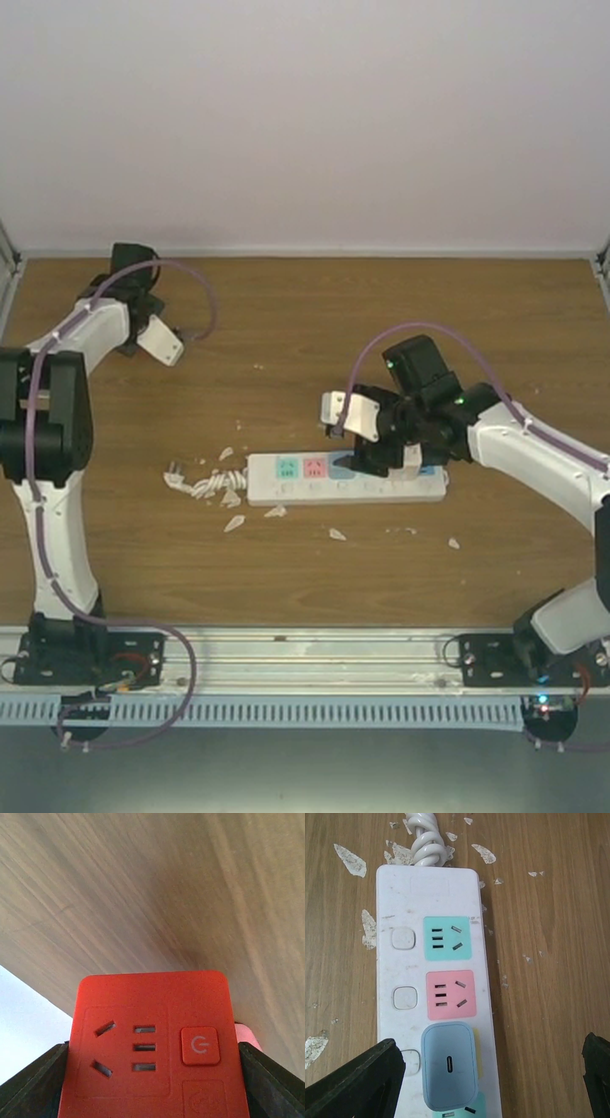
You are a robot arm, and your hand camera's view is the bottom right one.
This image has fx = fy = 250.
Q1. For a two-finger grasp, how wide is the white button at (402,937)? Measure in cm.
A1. 1.6 cm

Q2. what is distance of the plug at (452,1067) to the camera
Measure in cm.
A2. 12.6 cm

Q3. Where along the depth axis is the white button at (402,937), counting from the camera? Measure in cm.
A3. 17.4 cm

